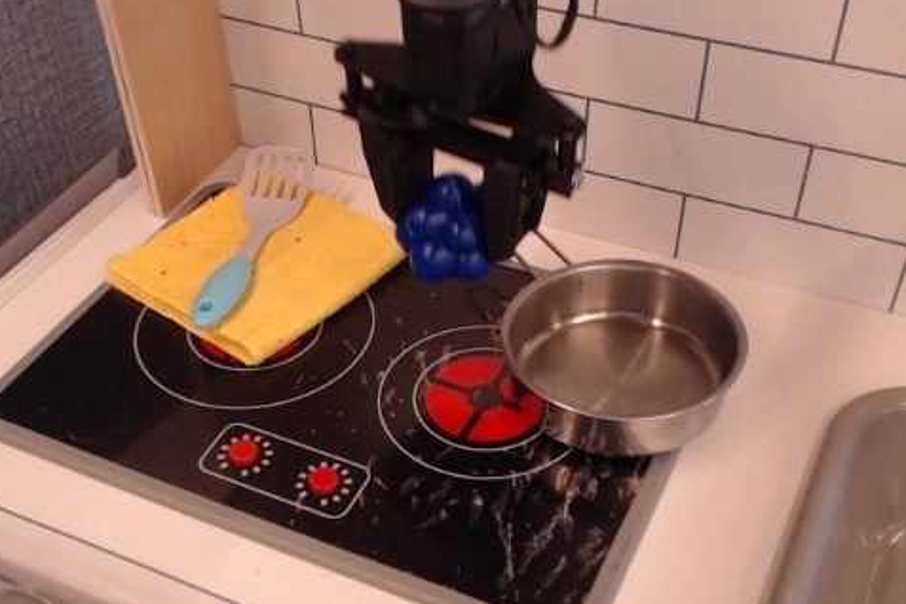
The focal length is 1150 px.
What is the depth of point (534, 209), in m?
0.450
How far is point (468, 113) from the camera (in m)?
0.405
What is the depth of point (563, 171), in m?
0.411
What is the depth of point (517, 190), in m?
0.414
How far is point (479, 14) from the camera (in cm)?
37.9
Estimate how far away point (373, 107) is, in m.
0.433
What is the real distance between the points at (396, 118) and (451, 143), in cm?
2.3
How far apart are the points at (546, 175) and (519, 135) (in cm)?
1.7
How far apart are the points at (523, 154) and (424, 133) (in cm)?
4.5
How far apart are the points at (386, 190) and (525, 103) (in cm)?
7.5
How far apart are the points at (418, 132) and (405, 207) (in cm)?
3.9
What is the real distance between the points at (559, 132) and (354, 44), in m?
0.092
